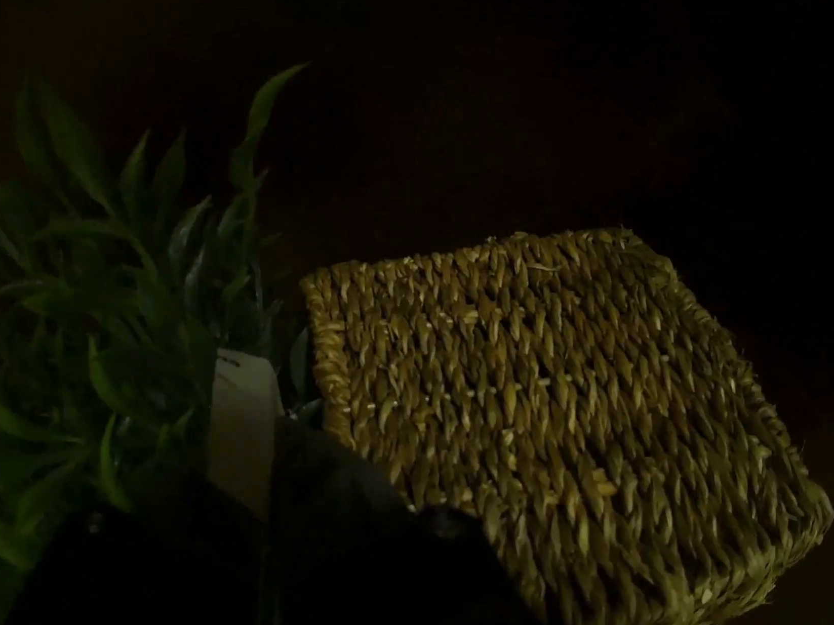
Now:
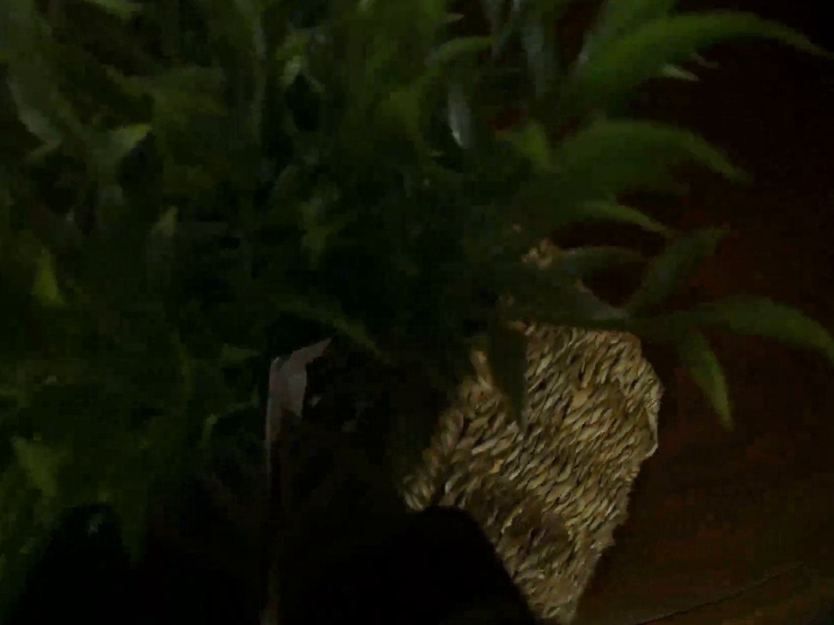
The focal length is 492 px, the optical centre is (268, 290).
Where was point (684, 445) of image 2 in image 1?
out of view
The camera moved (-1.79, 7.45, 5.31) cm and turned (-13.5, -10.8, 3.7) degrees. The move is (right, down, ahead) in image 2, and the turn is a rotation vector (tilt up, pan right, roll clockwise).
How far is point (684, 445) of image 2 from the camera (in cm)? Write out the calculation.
Match in image 1: out of view, so can't triangulate
Depth by eye ~ 17.1 cm
